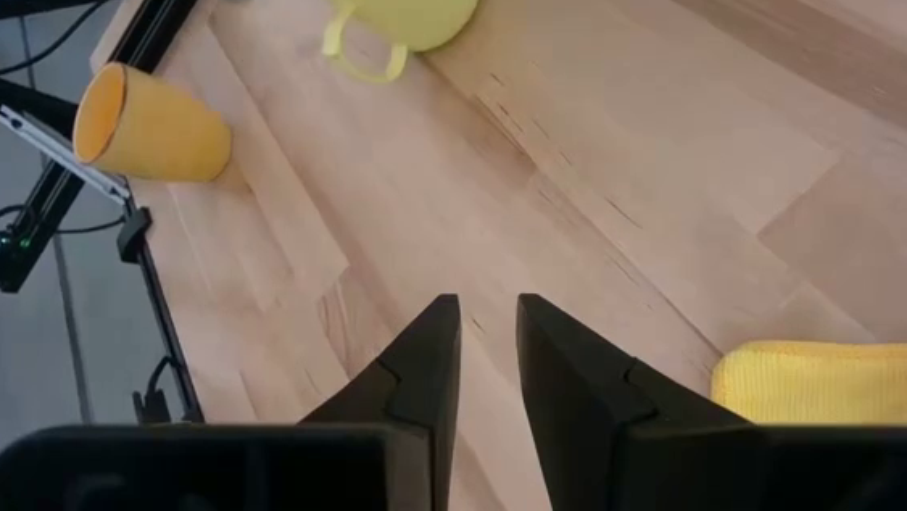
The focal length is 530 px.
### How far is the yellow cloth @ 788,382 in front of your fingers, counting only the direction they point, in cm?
~7.8 cm

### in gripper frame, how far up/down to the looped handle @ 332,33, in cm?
up by 5.3 cm

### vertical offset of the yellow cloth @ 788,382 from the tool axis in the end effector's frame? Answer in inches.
down by 3.0 in

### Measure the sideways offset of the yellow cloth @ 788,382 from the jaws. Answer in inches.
right by 5.0 in

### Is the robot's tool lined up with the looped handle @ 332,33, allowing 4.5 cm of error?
nope

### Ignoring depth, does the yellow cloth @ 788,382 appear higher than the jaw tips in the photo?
nope

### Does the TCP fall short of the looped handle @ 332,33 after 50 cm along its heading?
nope

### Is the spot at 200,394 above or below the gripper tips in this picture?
below

